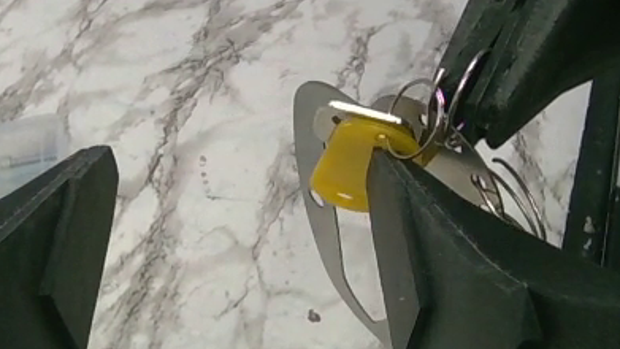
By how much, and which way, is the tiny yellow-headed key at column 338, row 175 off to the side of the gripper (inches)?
0.9 in to the right
